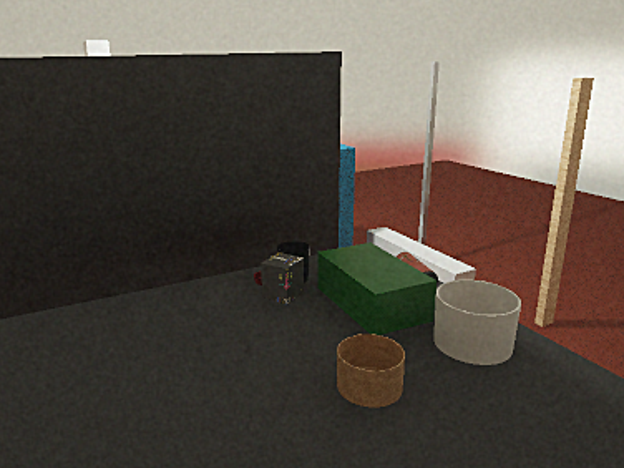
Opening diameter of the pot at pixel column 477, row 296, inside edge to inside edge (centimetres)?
14

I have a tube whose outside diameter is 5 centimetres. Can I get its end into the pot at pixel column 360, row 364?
Yes.

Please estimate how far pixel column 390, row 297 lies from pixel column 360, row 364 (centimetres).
16

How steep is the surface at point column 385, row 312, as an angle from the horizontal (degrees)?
90

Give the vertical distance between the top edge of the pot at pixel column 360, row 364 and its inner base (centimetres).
6

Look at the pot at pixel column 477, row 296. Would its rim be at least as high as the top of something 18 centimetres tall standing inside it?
No.

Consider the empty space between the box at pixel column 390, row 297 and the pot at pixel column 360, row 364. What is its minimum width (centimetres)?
10

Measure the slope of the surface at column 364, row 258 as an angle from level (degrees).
0

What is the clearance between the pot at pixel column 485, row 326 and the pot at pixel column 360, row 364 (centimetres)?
13

